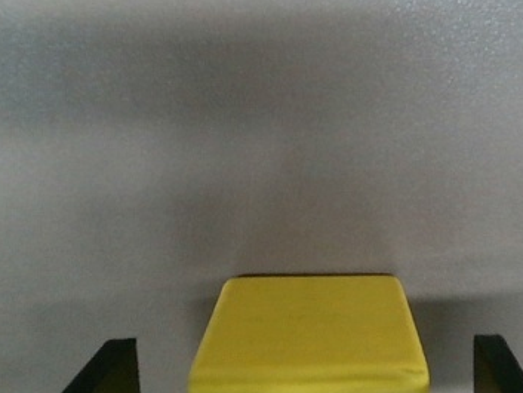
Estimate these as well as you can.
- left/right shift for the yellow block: 0.3 cm right
